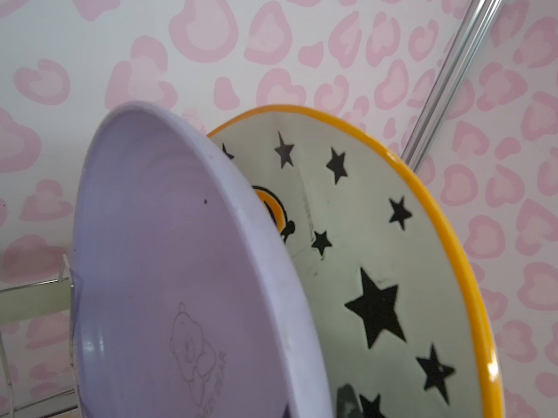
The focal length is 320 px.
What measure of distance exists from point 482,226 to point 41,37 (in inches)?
24.03

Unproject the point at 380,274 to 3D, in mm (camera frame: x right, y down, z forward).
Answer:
(36, 22, 107)

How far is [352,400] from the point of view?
0.08 meters

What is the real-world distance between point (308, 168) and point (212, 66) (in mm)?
293

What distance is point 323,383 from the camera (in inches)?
2.64

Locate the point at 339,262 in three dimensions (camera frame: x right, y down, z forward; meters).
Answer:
(0.025, 0.020, 0.124)

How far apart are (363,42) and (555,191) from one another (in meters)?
0.34

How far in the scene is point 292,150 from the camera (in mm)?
140

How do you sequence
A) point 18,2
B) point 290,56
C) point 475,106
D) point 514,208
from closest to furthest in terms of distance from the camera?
point 18,2 < point 290,56 < point 514,208 < point 475,106

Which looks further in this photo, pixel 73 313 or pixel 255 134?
pixel 73 313

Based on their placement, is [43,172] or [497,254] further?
[497,254]

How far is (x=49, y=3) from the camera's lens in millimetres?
302

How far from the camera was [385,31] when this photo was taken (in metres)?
0.45

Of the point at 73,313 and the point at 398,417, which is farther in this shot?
the point at 73,313

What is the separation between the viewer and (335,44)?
0.43 meters

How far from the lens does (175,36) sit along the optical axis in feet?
1.15

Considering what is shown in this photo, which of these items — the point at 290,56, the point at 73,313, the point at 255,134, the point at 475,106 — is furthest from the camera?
the point at 475,106

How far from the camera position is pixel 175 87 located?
0.37m

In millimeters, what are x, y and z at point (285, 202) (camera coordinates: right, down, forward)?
(4, -3, 149)

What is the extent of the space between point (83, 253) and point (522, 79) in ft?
1.93

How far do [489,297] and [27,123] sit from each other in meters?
0.65

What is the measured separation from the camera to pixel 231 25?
1.204ft

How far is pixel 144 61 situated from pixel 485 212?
530mm
